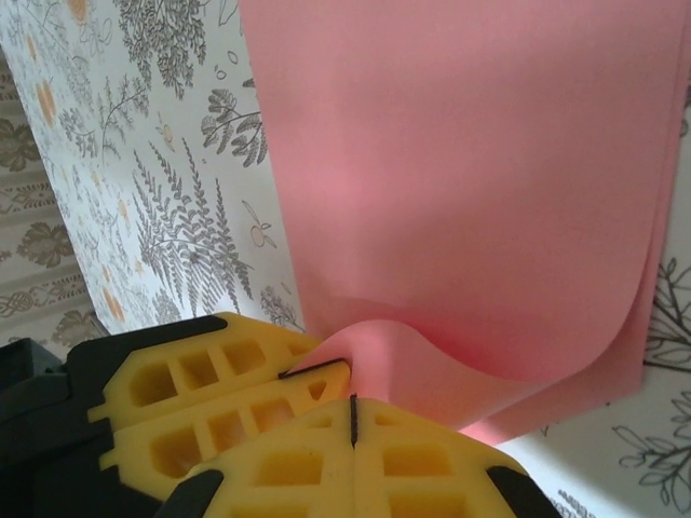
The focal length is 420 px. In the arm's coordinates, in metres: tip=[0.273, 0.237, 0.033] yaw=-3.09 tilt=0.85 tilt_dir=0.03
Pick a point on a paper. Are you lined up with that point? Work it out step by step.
Paper: pixel (464, 183)
Going straight down, the gripper lands at: (412, 379)
Error right in the image ≈ 0.008 m
Error up in the image ≈ 0.050 m
Image right, in the arm's axes = (cos(yaw), sin(yaw)) = (cos(-3.09), sin(-3.09)) = (-0.999, -0.052)
Image up, in the arm's axes = (-sin(yaw), cos(yaw)) = (0.052, -0.999)
Move = error right × image right + error up × image up = 0.008 × (-0.999, -0.052) + 0.050 × (0.052, -0.999) = (-0.005, -0.050) m
New position = tip + move = (0.273, 0.237) + (-0.005, -0.050) = (0.268, 0.187) m
Distance to move = √((-0.005)² + (-0.050)²) = 0.050 m
Lined up (within 0.02 m)? 0.050 ≥ 0.02, so no
